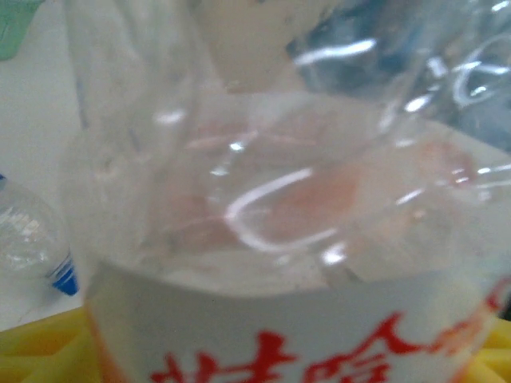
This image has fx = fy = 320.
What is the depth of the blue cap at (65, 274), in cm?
25.1
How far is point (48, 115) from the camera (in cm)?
33.2
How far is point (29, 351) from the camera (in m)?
0.064
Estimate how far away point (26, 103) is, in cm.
32.0
